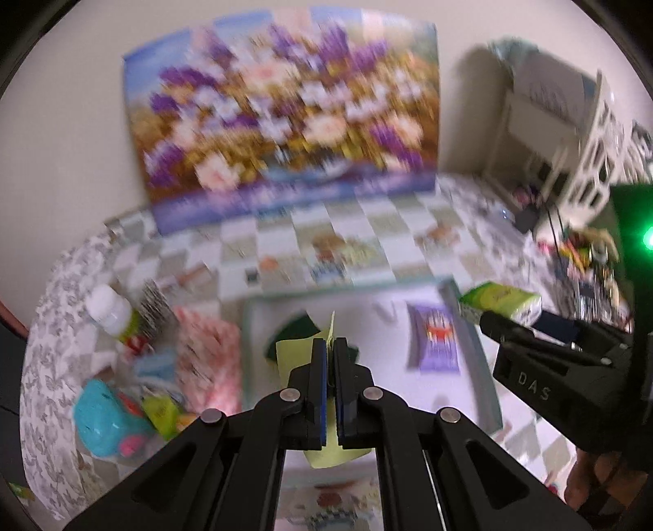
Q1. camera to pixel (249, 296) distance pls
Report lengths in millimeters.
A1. 335 mm.

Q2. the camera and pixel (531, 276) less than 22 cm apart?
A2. No.

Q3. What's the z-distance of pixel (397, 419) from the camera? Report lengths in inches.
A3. 2.5 in.

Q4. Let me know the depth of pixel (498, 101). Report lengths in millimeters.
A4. 414 mm.

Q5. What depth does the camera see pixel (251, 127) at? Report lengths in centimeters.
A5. 35.4 cm.

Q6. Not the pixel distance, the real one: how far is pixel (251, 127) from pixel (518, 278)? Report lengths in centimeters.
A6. 55.2 cm.

